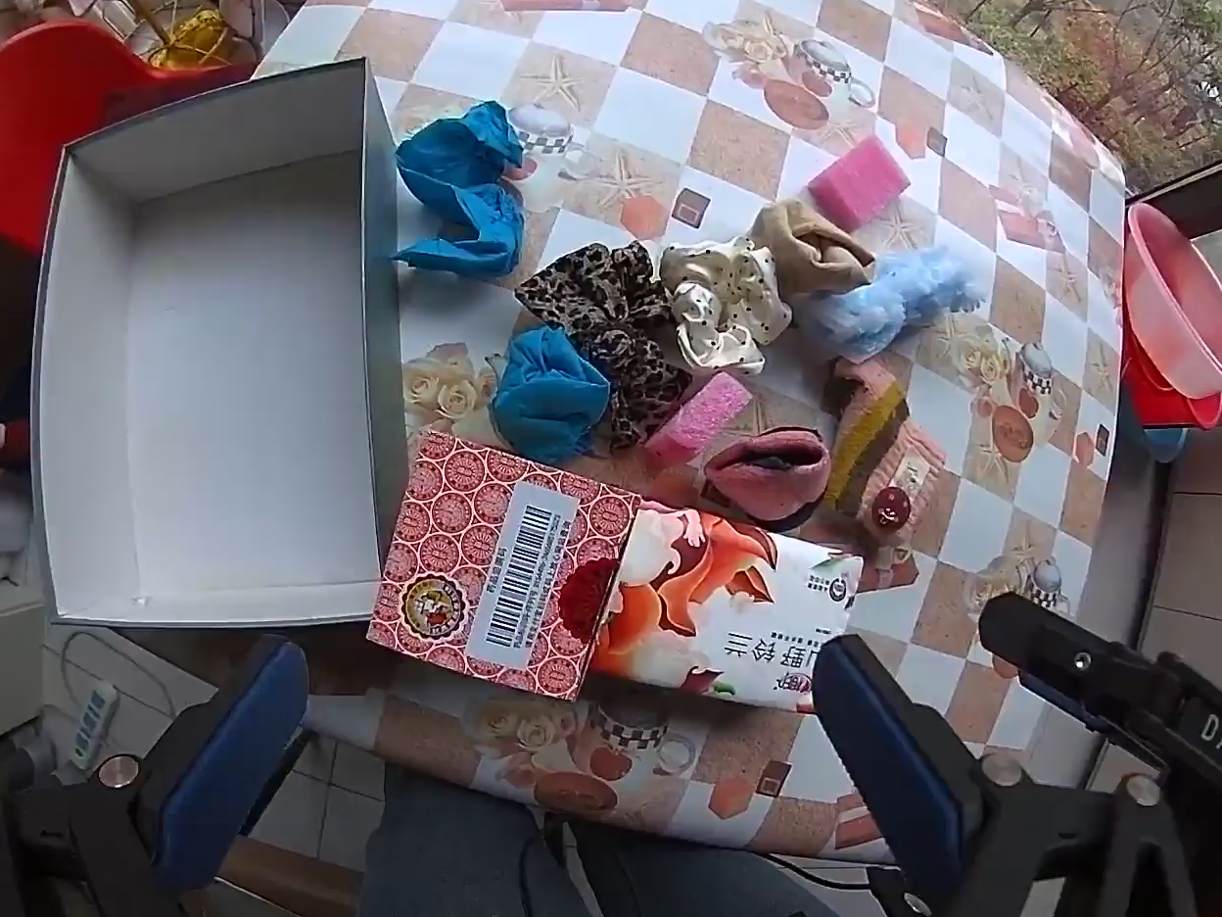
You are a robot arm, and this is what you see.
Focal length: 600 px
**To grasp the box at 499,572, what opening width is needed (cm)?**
7.6 centimeters

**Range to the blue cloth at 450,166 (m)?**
0.323 meters

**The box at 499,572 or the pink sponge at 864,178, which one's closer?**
the box

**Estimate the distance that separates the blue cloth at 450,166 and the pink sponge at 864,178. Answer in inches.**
10.9 inches

